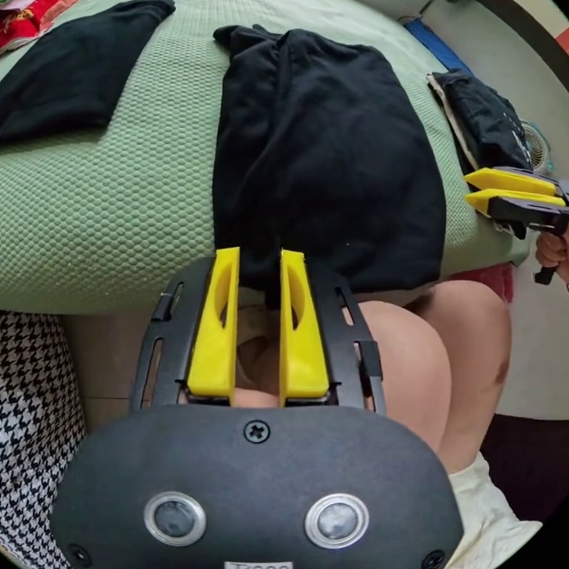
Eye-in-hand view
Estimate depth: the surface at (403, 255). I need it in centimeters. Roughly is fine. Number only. 23
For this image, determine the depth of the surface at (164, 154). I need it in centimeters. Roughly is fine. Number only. 15
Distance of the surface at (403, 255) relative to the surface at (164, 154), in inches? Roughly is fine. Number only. 10
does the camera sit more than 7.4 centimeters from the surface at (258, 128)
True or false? True.
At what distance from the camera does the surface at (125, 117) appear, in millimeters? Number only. 131
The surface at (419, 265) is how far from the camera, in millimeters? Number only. 237
